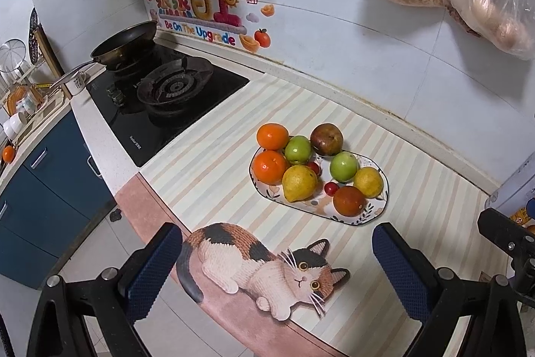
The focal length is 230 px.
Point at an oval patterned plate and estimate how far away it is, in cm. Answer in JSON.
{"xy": [369, 216], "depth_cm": 38.4}
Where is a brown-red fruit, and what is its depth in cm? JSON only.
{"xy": [326, 139], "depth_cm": 41.8}
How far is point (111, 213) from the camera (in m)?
1.206
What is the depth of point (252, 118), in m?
0.567
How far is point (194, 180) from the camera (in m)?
0.465
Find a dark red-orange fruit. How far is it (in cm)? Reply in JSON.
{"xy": [349, 201], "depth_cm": 36.7}
